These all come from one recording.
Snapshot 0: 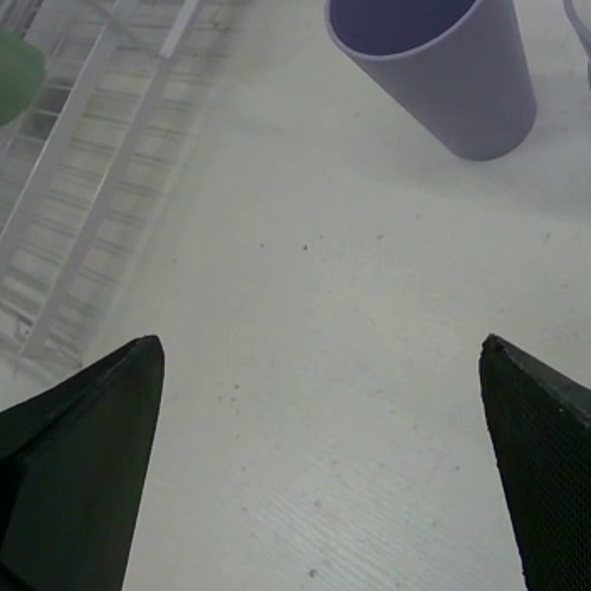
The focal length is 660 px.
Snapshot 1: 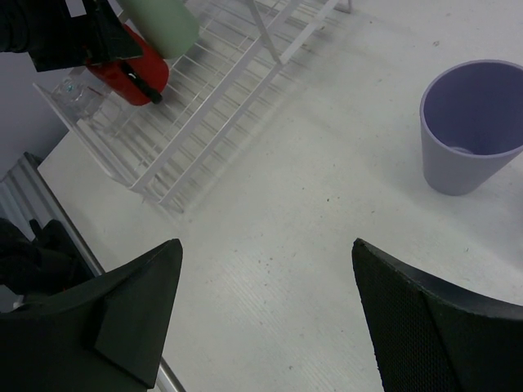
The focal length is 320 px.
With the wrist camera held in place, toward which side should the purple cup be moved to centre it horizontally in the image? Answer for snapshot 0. Left.
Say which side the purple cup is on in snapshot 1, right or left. Right.
